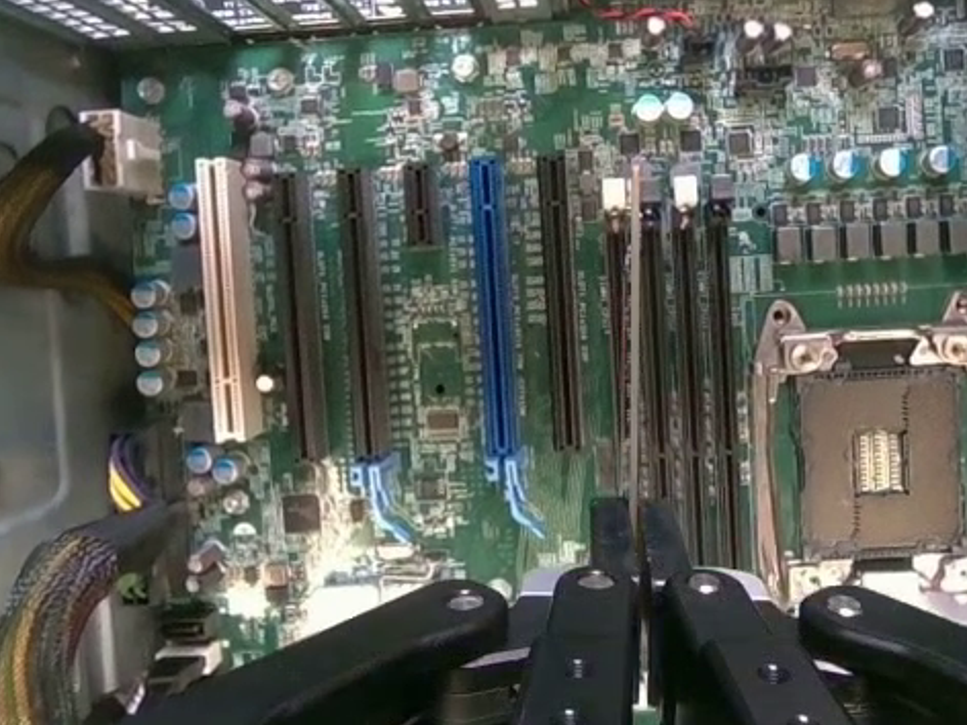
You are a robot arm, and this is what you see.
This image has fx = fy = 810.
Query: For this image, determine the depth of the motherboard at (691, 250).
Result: It's about 24.4 centimetres away.
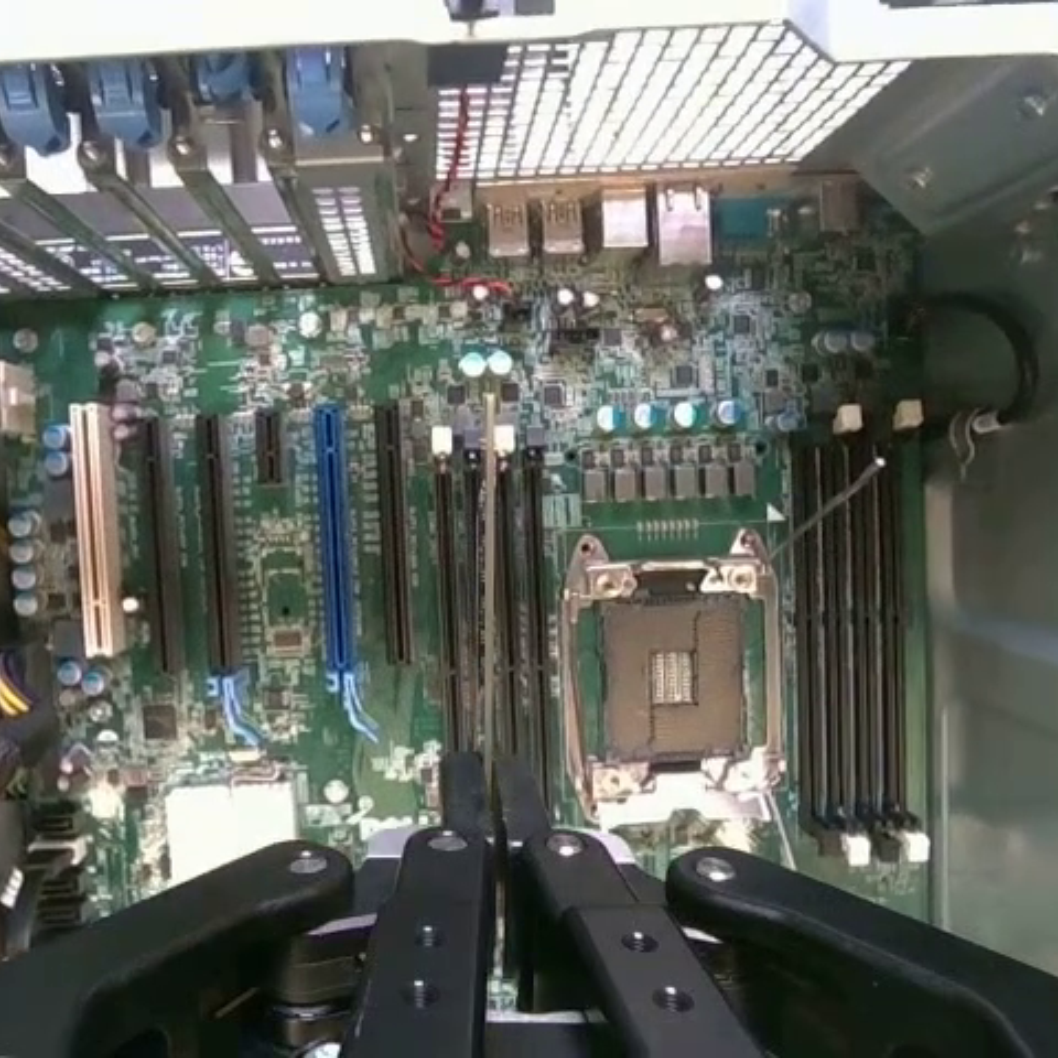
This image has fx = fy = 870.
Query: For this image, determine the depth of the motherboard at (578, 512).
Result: It's about 30.2 centimetres away.
